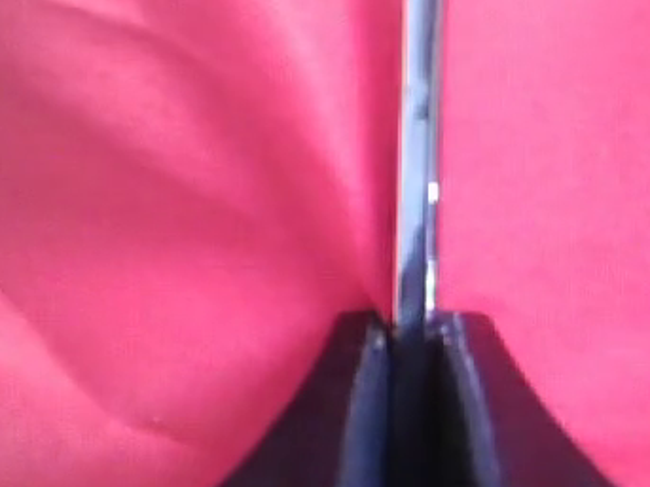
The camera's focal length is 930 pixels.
<question>What's the camera depth reading for the surface at (514, 446)?
[1] 9 cm
[2] 6 cm
[3] 4 cm</question>
<answer>[1] 9 cm</answer>
<question>Looking at this photo, what's the depth of the surface at (374, 450)?
[1] 4 cm
[2] 1 cm
[3] 9 cm
[4] 2 cm</question>
<answer>[3] 9 cm</answer>
<question>The surface at (311, 431) is how far from the camera?
[1] 9 cm
[2] 17 cm</question>
<answer>[1] 9 cm</answer>
<question>Give the depth of the surface at (491, 434) relative to the camera.
[1] 5 cm
[2] 9 cm</question>
<answer>[2] 9 cm</answer>
<question>how far is the surface at (514, 446) from the surface at (311, 431) in real life
A rough figure will do.</question>
<answer>2 cm</answer>
